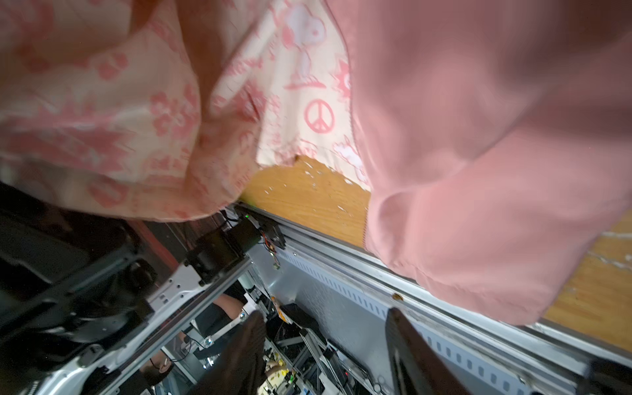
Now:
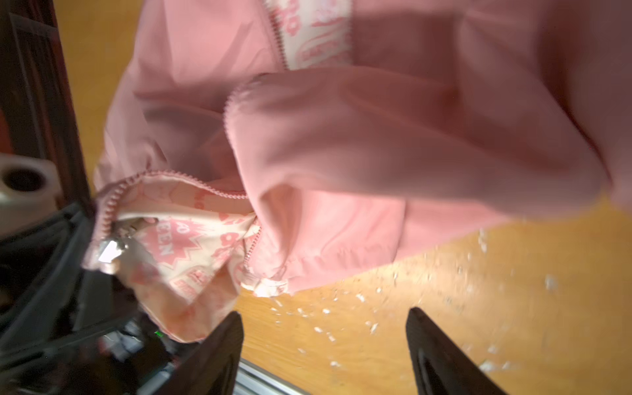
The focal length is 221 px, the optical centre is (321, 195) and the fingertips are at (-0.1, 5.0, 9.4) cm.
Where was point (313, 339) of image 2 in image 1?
[346, 193]
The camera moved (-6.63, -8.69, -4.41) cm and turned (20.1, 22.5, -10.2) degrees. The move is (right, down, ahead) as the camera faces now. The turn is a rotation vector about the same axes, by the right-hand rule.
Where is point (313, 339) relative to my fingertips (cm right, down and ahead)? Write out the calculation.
In image 1: (346, 193)
Lens distortion: small, but non-square pixels can throw off triangulation
Depth ≈ 27.7 cm
Right of the camera ≈ -1.1 cm
Down from the camera ≈ 16.9 cm
Offset = (right, down, depth) - fingertips = (-1.1, 16.9, 27.7) - (-0.1, 5.0, 9.4) = (-1.0, 11.9, 18.3) cm
Between the fingers? no
